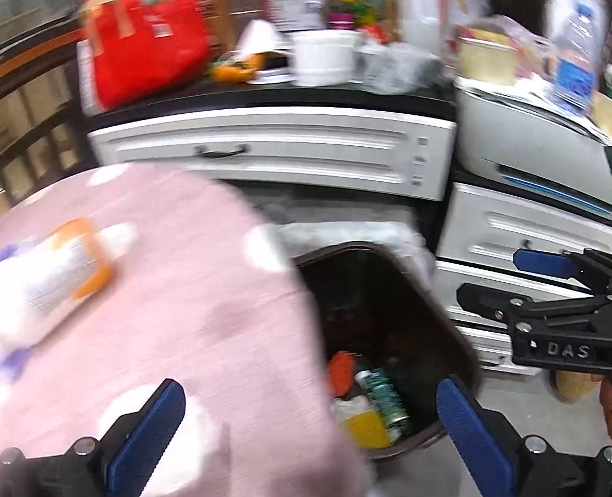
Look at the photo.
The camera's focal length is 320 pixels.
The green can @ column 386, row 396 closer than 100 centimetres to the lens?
yes

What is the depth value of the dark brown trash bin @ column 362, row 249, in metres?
The depth is 0.48 metres.

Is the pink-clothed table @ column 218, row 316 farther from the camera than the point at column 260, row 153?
no

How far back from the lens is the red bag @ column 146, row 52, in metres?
Roughly 0.49 metres from the viewpoint.

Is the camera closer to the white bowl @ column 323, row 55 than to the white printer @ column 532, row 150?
no

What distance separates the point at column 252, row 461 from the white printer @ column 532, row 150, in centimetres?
approx 50 centimetres

